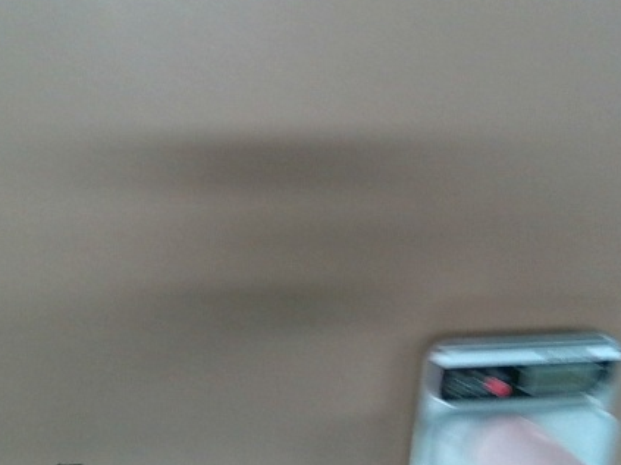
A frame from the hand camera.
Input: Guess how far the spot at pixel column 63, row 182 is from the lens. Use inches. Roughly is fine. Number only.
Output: 13
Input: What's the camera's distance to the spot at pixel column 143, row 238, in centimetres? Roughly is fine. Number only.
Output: 35
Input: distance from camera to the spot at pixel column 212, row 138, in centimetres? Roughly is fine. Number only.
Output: 34
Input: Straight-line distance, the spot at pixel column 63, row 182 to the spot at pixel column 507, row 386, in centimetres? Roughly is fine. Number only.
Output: 32
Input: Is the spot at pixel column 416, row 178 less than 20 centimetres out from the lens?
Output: nope
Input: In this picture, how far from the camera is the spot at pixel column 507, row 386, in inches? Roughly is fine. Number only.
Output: 16
